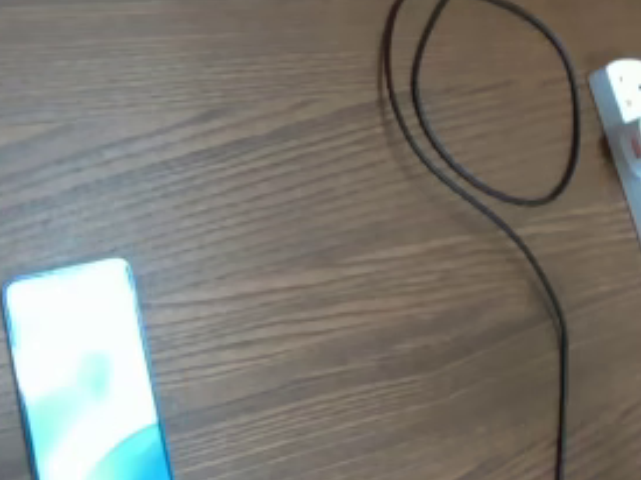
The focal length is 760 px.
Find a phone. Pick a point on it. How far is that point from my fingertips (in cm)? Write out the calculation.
Where the fingertips would meet: pixel (295, 441), depth: about 9.5 cm
Phone: pixel (96, 439), depth: about 43.8 cm
Forward = object depth - fingertip depth = 43.8 - 9.5 = 34.3 cm
Right of the fingertips: about -11.9 cm
Down from the fingertips: about 12.0 cm
Distance = sqrt(forward^2 + right^2 + down^2) = sqrt(34.3^2 + (-11.9)^2 + 12.0^2) = 38.2 cm
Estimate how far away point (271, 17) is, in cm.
56.6
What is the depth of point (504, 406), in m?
0.568
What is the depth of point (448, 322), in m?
0.565
